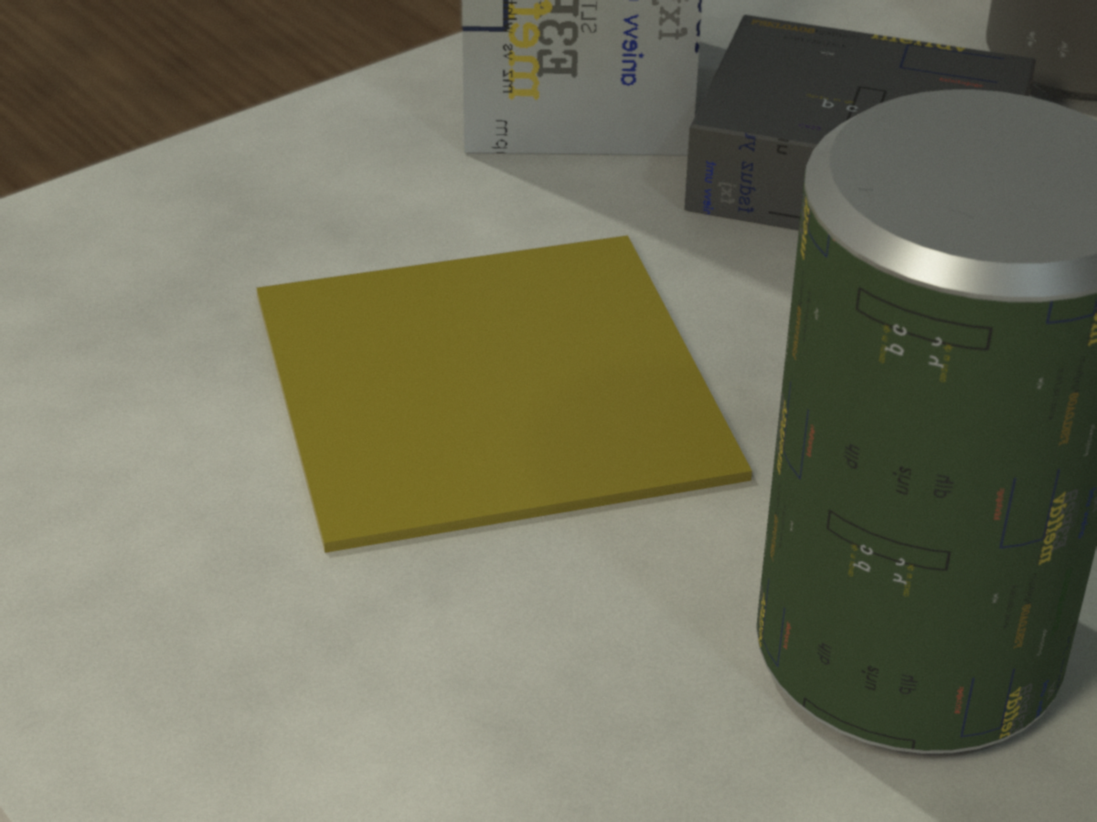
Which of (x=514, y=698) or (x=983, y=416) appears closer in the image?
(x=983, y=416)

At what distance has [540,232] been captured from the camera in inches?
22.18

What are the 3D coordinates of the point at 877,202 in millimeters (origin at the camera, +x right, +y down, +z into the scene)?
(57, -36, 354)

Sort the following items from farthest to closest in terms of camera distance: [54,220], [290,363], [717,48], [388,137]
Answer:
[717,48] > [388,137] > [54,220] > [290,363]

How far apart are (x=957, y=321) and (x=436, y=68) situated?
32.1cm

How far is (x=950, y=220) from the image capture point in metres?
0.350

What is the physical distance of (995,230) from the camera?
0.348m

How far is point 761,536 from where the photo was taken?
1.532 feet

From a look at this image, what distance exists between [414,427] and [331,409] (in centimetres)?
2.2

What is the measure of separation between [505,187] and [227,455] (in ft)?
0.447

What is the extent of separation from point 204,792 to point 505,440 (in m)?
0.122

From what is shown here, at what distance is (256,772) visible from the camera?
410 mm

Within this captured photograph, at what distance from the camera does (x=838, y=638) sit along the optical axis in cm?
40.1

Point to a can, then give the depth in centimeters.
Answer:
(937, 422), 35.8 centimeters

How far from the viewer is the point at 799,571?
1.318 ft

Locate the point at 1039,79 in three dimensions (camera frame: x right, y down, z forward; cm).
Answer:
(15.0, -10.1, 61.8)

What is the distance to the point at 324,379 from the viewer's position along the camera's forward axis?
1.658ft

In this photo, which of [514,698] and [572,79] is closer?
[514,698]
